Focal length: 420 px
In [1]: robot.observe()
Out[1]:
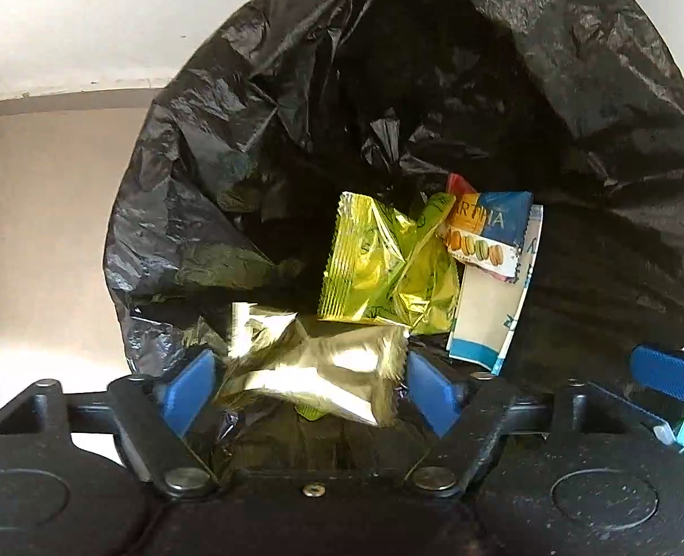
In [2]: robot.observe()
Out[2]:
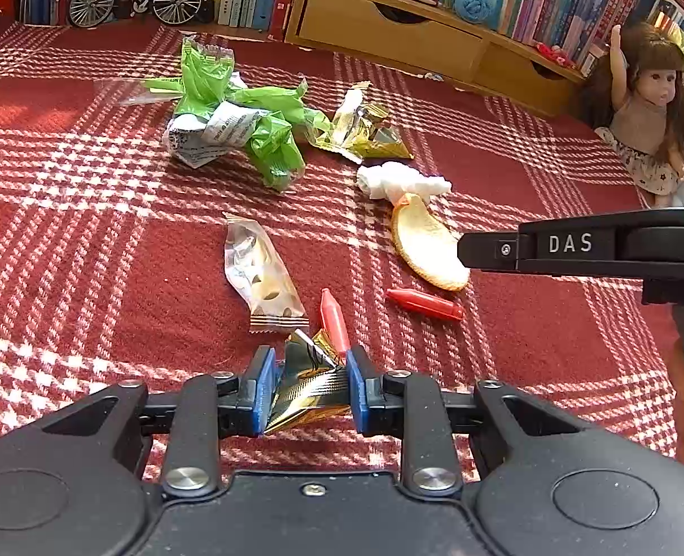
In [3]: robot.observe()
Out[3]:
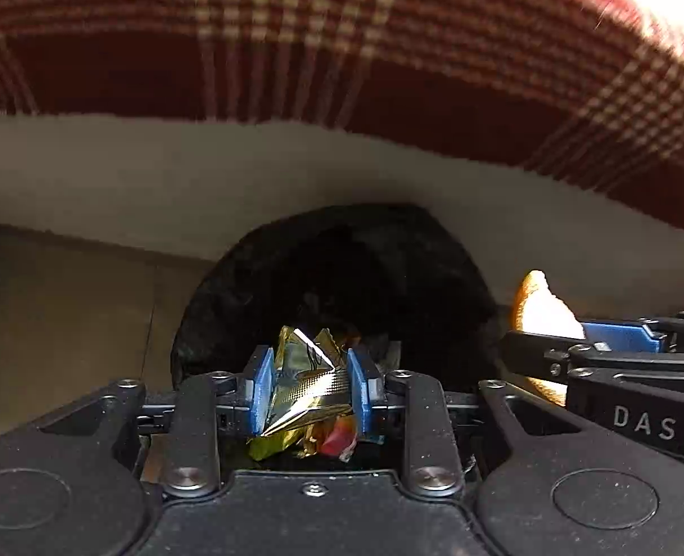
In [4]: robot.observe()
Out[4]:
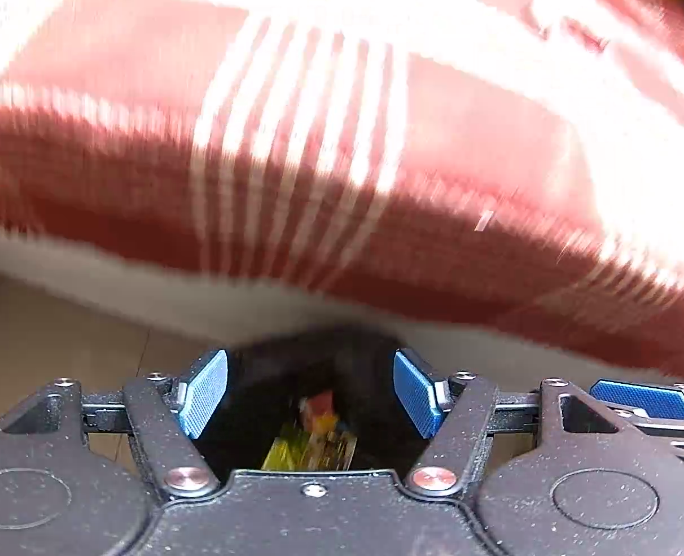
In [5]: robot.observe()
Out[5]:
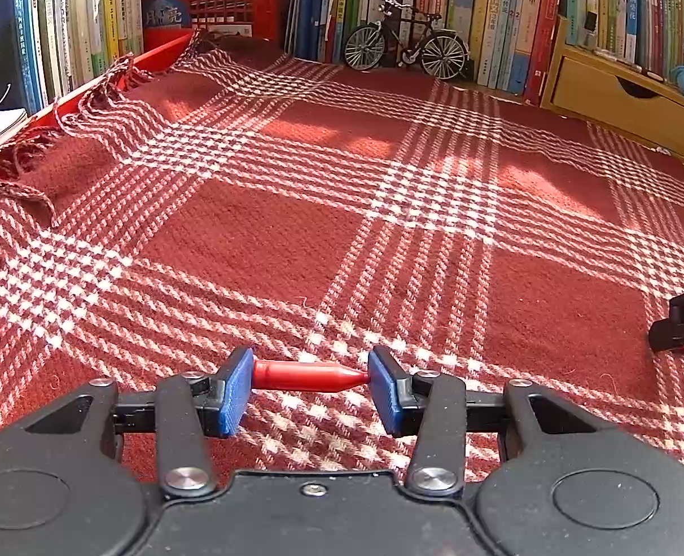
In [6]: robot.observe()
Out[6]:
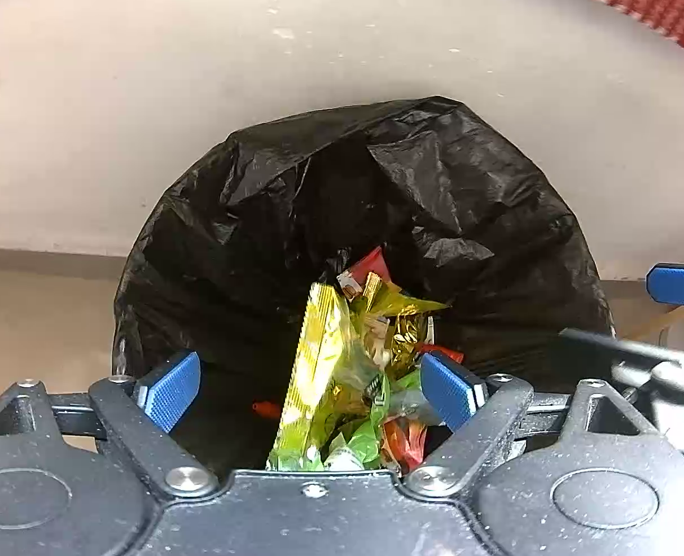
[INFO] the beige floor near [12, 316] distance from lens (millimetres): 491
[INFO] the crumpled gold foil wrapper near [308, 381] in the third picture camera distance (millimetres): 135
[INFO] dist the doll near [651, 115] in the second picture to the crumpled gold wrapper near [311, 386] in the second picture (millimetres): 604
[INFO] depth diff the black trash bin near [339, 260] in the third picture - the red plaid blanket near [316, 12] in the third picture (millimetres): 271
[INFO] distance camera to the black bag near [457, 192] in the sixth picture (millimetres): 273
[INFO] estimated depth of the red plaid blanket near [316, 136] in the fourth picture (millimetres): 165
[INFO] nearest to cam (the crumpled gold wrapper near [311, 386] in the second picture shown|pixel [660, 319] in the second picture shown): crumpled gold wrapper near [311, 386] in the second picture shown
